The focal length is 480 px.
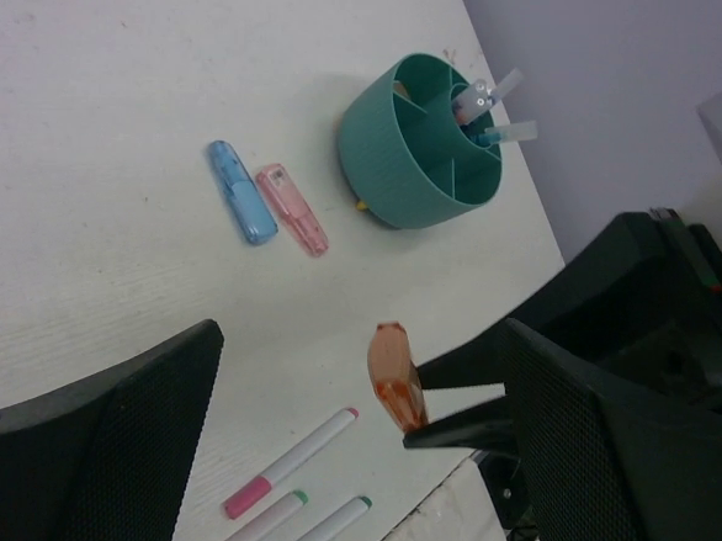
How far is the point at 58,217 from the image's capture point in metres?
0.30

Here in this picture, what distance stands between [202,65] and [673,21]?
569 mm

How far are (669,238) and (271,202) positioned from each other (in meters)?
0.31

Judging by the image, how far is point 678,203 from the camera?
0.62 m

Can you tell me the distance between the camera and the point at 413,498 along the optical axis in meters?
0.41

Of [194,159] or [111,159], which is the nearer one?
[111,159]

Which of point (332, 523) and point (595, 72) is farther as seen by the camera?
point (595, 72)

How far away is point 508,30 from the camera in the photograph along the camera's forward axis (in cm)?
72.0

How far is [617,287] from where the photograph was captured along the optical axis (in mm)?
167

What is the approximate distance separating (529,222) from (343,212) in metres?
0.34

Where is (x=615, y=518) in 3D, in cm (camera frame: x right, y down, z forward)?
(4.2, 4.1, 7.7)

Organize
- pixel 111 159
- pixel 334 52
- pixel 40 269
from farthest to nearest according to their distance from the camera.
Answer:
pixel 334 52 → pixel 111 159 → pixel 40 269

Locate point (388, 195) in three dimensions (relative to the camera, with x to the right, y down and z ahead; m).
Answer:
(0.025, -0.066, 0.421)

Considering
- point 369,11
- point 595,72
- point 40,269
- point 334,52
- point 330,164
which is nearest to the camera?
point 40,269

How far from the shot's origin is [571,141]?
69.6 cm

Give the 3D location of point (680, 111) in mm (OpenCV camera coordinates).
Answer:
(411, -204, 597)

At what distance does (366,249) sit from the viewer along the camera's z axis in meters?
0.46

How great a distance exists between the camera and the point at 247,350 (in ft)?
1.16

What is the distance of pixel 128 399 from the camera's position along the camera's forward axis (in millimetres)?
100

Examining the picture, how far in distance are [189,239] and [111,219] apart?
51mm

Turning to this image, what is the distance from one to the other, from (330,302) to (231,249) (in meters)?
0.10

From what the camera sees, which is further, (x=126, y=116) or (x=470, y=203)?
(x=470, y=203)

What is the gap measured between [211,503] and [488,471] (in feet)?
0.93
